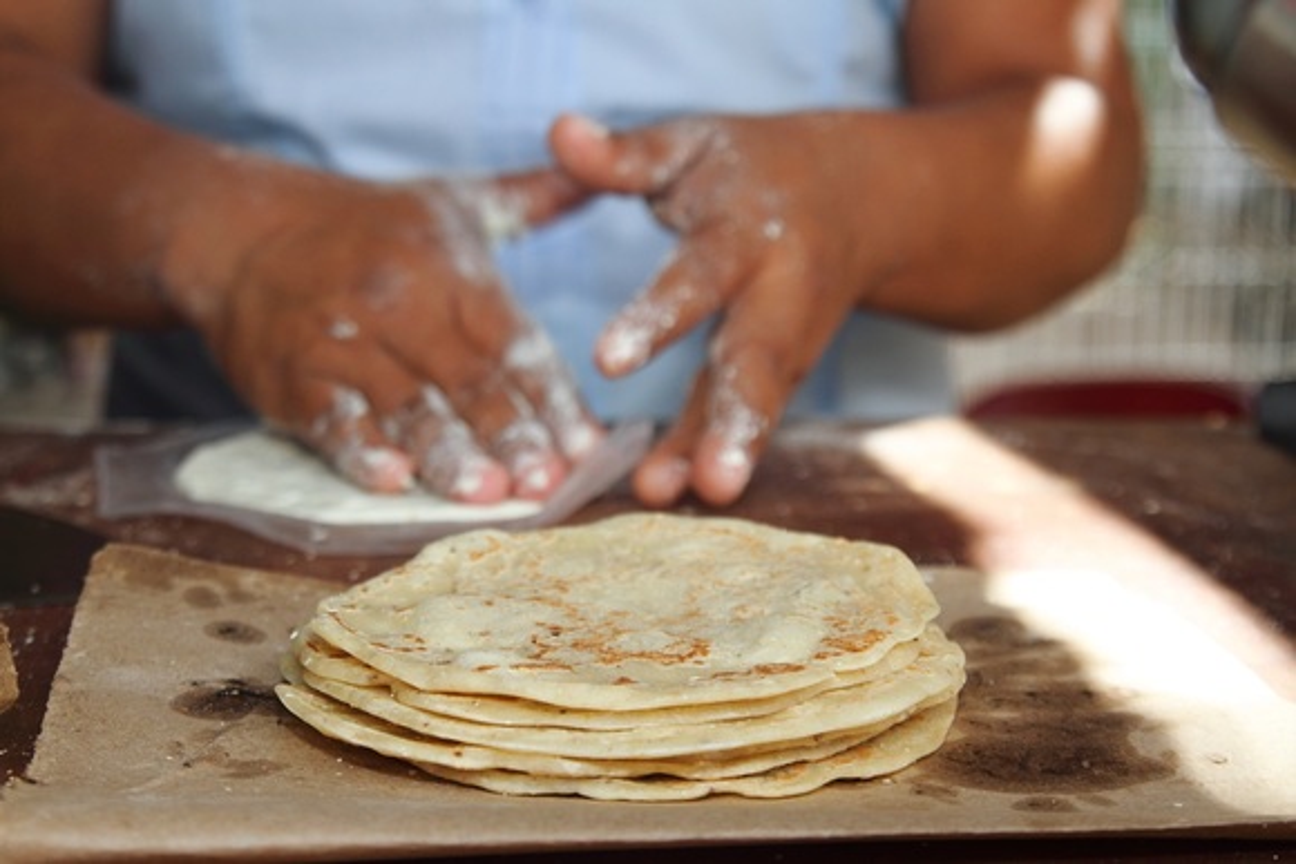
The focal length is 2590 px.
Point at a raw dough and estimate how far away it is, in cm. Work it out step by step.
Position in the image: (313, 485)
Opposite edges: (179, 467), (532, 512)
Span in the image = √((532 - 179)² + (512 - 467)²) = 356 px
Physical span ≈ 11.5 cm
Distance = focal length × physical span / span in the image = 2590 × 11.5 / 356 = 83.7 cm
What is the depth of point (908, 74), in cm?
103.1
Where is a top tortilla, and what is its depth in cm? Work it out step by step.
Position in the image: (633, 612)
Opposite edges: (311, 621), (932, 603)
Span in the image = √((932 - 311)² + (621 - 603)²) = 621 px
Physical span ≈ 16.1 cm
Distance = focal length × physical span / span in the image = 2590 × 16.1 / 621 = 67.1 cm
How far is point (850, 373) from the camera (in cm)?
102.4
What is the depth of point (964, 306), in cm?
96.9
